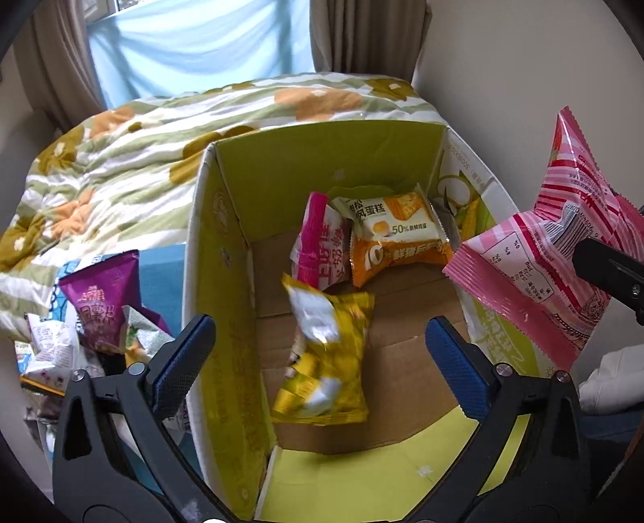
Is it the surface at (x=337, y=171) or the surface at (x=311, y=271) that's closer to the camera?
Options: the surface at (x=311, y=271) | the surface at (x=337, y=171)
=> the surface at (x=311, y=271)
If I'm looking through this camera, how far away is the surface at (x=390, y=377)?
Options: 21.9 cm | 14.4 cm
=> 21.9 cm
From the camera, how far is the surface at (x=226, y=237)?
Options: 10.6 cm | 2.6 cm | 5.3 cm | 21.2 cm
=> 21.2 cm
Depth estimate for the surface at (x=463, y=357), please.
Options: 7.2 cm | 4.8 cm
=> 7.2 cm
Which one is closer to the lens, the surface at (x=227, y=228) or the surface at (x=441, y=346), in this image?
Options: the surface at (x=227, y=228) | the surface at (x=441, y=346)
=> the surface at (x=441, y=346)
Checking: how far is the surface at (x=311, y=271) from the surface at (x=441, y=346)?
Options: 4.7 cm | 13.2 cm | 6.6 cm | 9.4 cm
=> 13.2 cm
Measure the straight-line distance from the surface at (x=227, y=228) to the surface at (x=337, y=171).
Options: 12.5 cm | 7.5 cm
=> 12.5 cm
